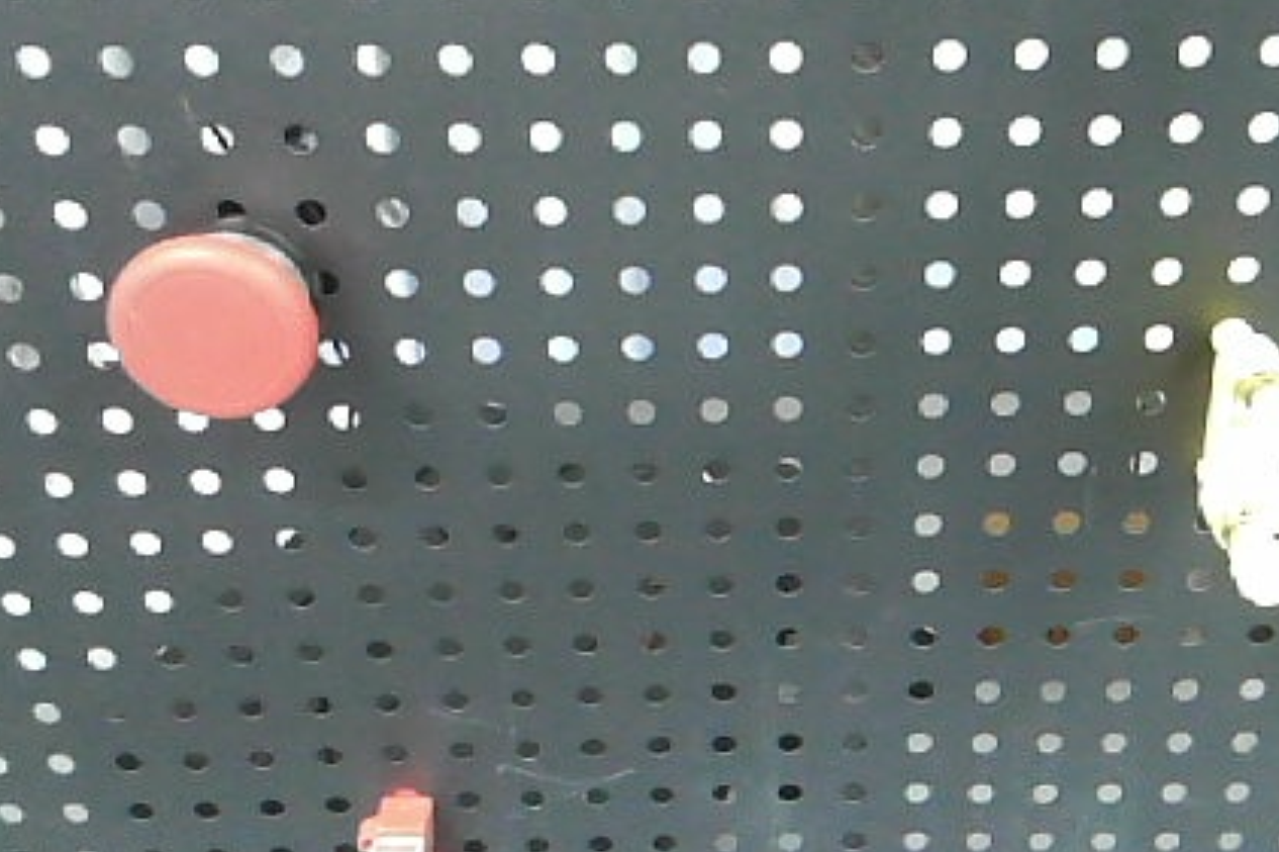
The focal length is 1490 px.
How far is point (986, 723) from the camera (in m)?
0.36
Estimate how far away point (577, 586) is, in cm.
34.1
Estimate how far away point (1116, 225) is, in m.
0.30
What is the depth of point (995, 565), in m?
0.34
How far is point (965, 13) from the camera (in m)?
0.28
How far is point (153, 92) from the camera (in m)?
0.29
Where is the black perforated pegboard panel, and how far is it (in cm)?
(516, 365), 31.6 cm
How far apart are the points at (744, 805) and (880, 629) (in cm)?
6.3
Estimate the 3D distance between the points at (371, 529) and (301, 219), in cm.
7.4
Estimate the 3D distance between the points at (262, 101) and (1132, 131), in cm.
17.0
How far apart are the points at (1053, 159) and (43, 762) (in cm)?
27.9
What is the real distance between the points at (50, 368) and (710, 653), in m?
0.16
